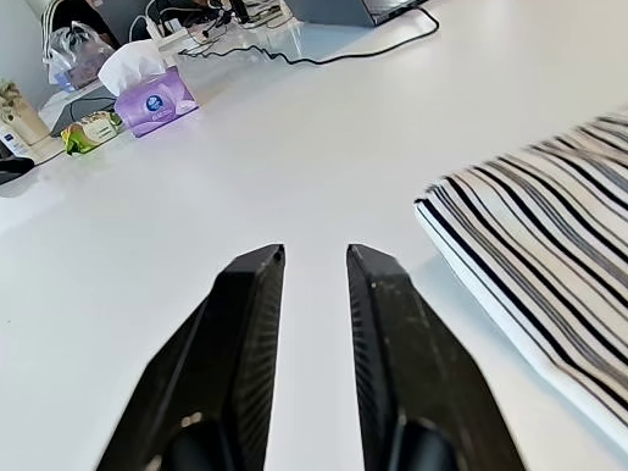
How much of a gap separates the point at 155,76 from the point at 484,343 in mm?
620

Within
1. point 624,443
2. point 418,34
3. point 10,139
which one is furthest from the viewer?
point 10,139

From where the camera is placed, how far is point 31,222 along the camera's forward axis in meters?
0.478

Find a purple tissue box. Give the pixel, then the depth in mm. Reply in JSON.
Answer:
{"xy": [155, 106], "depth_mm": 593}

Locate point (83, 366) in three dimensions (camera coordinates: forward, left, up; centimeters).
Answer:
(25.1, 15.3, -8.7)

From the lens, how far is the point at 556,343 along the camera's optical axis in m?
0.146

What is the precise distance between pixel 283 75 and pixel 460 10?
0.860 ft

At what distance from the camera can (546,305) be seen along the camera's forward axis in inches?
6.18

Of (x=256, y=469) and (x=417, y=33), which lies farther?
(x=417, y=33)

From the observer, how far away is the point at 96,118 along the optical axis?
25.41 inches

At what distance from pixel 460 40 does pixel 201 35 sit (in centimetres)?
88.3

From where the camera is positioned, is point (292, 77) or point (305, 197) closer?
point (305, 197)

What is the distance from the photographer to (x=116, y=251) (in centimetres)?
34.7

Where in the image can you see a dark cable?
[303, 60]

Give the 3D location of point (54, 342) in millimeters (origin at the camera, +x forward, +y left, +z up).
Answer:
(282, 193, -80)

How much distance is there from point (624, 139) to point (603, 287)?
111mm

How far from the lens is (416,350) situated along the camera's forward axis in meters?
0.060

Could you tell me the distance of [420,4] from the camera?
1.898ft

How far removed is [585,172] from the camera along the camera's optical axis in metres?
0.195
